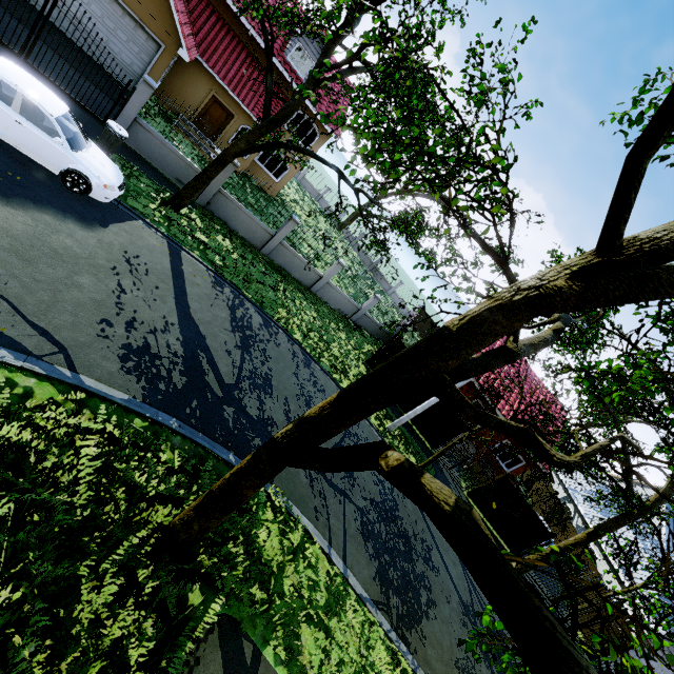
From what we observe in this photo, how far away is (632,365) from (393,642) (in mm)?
8327

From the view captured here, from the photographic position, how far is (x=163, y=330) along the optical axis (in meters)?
8.76

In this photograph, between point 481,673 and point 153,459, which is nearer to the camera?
point 153,459

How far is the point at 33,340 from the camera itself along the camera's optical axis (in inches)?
240

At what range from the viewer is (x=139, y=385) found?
23.7 feet

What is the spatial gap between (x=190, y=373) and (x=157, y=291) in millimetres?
2744

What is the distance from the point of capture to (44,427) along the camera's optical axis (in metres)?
5.34

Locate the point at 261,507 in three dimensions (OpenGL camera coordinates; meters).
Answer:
(-1.69, -3.82, -7.57)

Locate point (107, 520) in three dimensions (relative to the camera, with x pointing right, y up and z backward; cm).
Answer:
(-354, -284, -521)

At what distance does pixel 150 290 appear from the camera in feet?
30.5

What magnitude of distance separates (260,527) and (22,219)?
855cm

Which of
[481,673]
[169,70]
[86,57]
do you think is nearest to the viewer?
[481,673]

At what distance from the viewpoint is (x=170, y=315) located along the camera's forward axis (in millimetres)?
9273

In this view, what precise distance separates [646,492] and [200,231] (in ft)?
133

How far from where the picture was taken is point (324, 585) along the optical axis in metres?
7.71

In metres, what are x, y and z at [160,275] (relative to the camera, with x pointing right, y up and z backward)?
(-5.25, 1.83, -10.03)

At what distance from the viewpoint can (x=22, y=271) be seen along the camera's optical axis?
6750 mm

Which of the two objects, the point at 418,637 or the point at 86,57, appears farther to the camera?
the point at 86,57

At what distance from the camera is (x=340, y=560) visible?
8633 mm

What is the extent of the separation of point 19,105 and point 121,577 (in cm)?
1046

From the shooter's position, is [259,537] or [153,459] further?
[259,537]

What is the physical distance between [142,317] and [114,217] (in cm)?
387

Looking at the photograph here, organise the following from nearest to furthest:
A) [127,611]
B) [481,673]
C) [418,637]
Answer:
[127,611] < [418,637] < [481,673]
